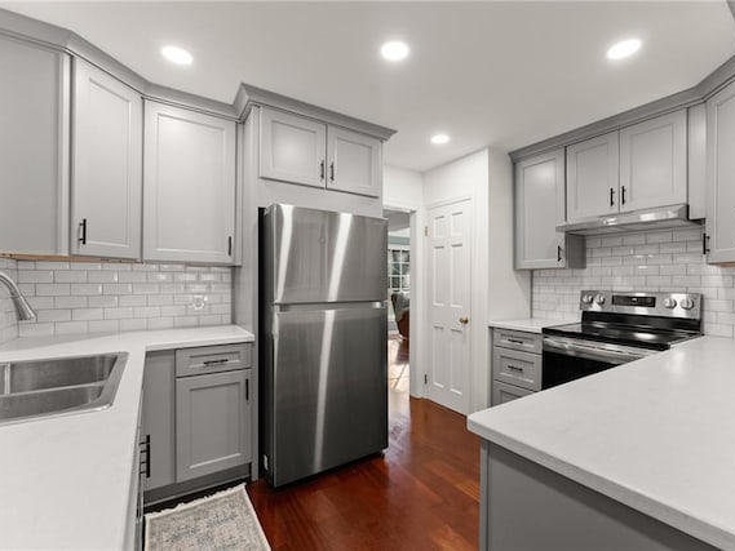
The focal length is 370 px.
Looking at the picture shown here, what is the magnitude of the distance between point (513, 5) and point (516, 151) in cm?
187

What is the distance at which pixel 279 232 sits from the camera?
2.19 meters

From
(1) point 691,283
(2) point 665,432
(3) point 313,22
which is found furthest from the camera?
(1) point 691,283

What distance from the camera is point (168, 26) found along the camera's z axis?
1.77 m

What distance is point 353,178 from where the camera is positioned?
8.98 feet

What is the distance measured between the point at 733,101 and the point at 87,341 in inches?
149

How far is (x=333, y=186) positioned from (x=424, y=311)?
1.77m

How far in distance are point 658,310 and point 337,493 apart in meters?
2.51

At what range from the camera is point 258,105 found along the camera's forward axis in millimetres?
2357

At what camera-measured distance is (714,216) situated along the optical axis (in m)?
2.12

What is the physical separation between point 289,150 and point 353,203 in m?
0.57

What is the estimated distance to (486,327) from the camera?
3.17 metres

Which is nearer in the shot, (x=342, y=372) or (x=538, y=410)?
(x=538, y=410)

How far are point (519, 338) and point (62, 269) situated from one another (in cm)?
316

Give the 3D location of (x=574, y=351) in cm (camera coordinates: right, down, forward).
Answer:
(143, 53, 252)

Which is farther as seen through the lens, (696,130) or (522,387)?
(522,387)

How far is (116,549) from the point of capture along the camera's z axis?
0.49 meters

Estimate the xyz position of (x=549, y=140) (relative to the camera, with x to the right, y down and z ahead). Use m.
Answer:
(1.52, -1.13, 3.04)

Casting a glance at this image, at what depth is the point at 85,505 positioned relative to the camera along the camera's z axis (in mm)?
590

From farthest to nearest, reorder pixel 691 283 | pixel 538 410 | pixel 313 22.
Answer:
pixel 691 283 → pixel 313 22 → pixel 538 410

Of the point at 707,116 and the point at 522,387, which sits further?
the point at 522,387

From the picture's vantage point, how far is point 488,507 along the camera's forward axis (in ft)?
2.89

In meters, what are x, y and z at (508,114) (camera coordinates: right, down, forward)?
(1.00, -1.15, 2.61)
